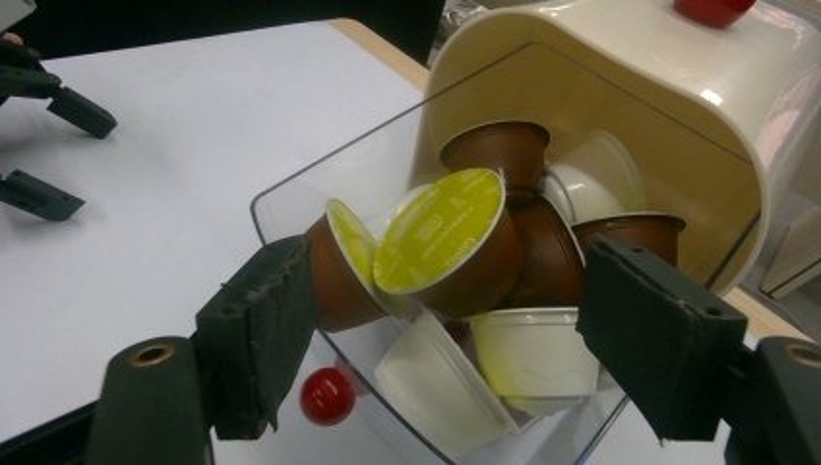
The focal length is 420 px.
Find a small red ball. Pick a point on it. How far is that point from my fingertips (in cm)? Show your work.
Where the fingertips would meet: pixel (443, 256), depth ≈ 11.2 cm
Small red ball: pixel (326, 398), depth ≈ 12.7 cm
Forward = object depth - fingertip depth = 12.7 - 11.2 = 1.5 cm
Right of the fingertips ≈ -3.4 cm
Down from the fingertips ≈ 4.4 cm
Total distance = √(forward² + right² + down²) = √(1.5² + (-3.4)² + 4.4²) = 5.8 cm
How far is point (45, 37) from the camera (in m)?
0.45
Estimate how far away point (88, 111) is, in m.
0.33
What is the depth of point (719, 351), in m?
0.07
